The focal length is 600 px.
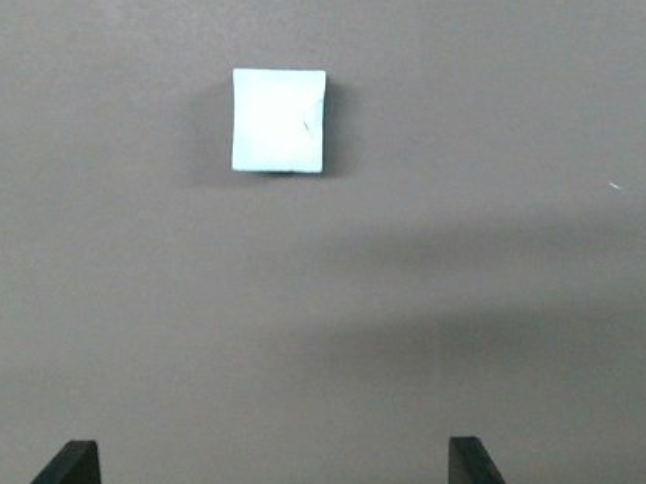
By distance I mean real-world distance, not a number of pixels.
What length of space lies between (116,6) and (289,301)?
243 millimetres

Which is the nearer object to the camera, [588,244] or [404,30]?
[404,30]

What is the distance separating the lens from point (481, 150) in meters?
0.43

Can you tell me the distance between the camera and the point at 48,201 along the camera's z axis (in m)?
0.44

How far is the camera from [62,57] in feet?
1.37

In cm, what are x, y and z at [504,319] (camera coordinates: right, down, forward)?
(14.1, 6.0, 46.3)

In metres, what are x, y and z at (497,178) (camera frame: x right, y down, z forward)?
(0.127, -0.047, 0.439)

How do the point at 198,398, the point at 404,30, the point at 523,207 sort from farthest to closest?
the point at 198,398 → the point at 523,207 → the point at 404,30

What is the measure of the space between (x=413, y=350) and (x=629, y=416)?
187 mm

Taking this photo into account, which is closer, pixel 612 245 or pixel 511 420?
pixel 612 245

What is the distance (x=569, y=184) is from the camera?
44.0 cm

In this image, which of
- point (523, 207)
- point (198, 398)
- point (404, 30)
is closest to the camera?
point (404, 30)

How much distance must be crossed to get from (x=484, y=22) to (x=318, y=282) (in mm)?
220

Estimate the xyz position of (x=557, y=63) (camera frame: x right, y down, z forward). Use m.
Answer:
(0.164, -0.125, 0.421)

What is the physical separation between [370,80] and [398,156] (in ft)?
0.19

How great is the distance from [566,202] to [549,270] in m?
0.05

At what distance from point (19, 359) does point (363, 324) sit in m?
0.27

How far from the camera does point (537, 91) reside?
1.396 feet

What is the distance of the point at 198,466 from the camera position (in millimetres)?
489

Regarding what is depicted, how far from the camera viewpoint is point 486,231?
0.45 meters

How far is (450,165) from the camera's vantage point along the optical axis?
437 mm

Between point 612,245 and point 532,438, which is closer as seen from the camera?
point 612,245

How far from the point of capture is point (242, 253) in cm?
45.0
